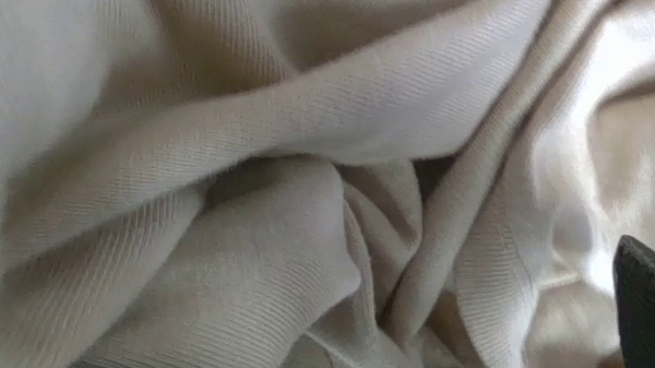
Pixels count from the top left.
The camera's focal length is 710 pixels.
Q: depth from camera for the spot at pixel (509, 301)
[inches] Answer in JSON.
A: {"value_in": 6.0}
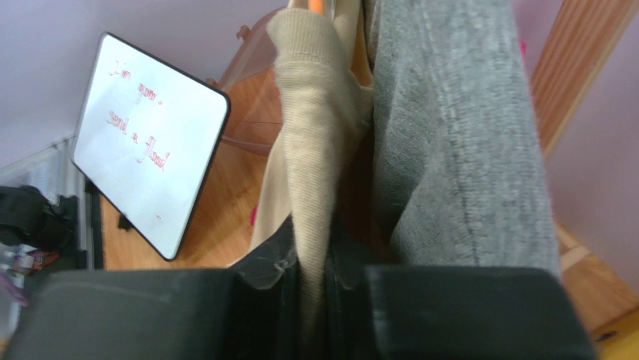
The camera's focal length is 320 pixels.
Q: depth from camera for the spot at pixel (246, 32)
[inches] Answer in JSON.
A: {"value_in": 28.5}
